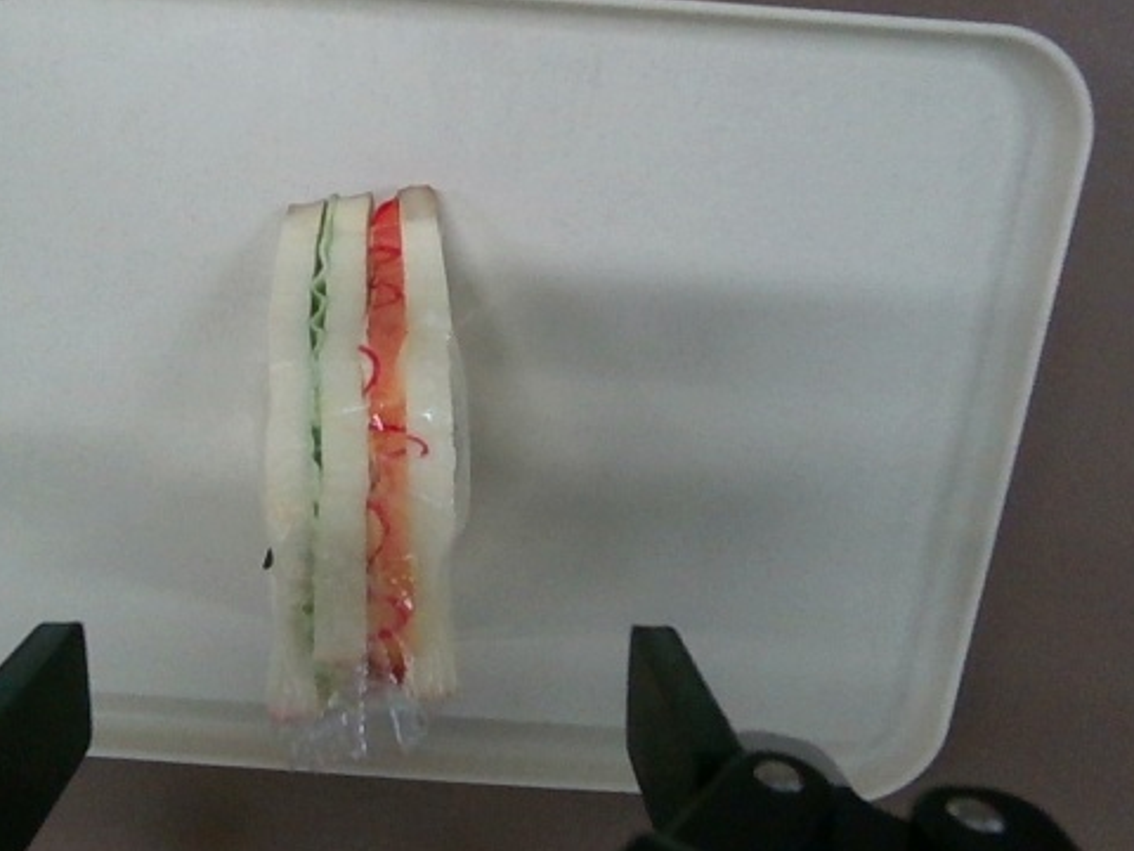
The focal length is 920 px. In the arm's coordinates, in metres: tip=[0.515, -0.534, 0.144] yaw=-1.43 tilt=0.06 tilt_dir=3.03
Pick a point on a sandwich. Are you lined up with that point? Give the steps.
Sandwich: pixel (360, 476)
Going straight down, the gripper lands at: (386, 499)
Gap right in the image ≈ -0.007 m
Gap up in the image ≈ 0.006 m
Image right, in the arm's axes = (cos(yaw), sin(yaw)) = (cos(-1.43), sin(-1.43)) = (0.140, -0.990)
Image up, in the arm's axes = (-sin(yaw), cos(yaw)) = (0.990, 0.140)
Move = gap right × image right + gap up × image up = -0.007 × (0.140, -0.990) + 0.006 × (0.990, 0.140) = (0.005, 0.008) m
New position = tip + move = (0.515, -0.534) + (0.005, 0.008) = (0.520, -0.526) m
Distance to move = √(0.005² + 0.008²) = 0.009 m
Lined up (within 0.02 m)? 0.009 < 0.02, so yes
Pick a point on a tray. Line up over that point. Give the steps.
Tray: pixel (759, 358)
Going straight down, the gripper lands at: (386, 499)
Gap right in the image ≈ 0.115 m
Gap up in the image ≈ 0.016 m
Image right, in the arm's axes = (cos(yaw), sin(yaw)) = (cos(-1.43), sin(-1.43)) = (0.140, -0.990)
Image up, in the arm's axes = (-sin(yaw), cos(yaw)) = (0.990, 0.140)
Move = gap right × image right + gap up × image up = 0.115 × (0.140, -0.990) + 0.016 × (0.990, 0.140) = (0.032, -0.112) m
New position = tip + move = (0.515, -0.534) + (0.032, -0.112) = (0.547, -0.646) m
Distance to move = √(0.032² + (-0.112)²) = 0.116 m
Lined up before moving (within 0.02 m)? 0.116 ≥ 0.02, so no
